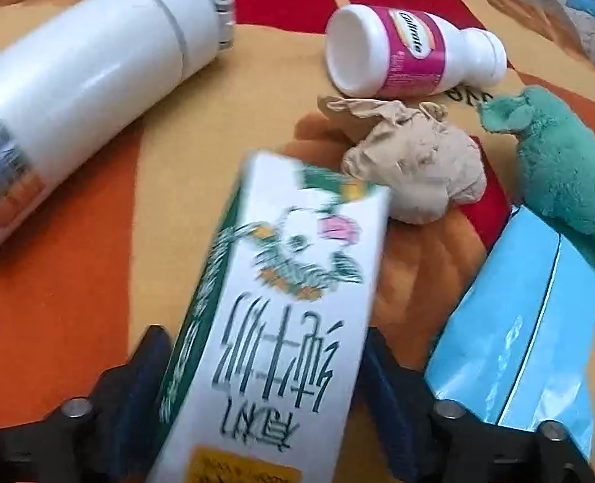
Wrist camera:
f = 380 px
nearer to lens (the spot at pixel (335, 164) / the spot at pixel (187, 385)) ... The spot at pixel (187, 385)
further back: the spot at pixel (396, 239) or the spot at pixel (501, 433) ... The spot at pixel (396, 239)
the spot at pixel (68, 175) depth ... 13 cm
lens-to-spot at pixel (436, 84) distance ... 18 cm
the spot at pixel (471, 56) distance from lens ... 18 cm
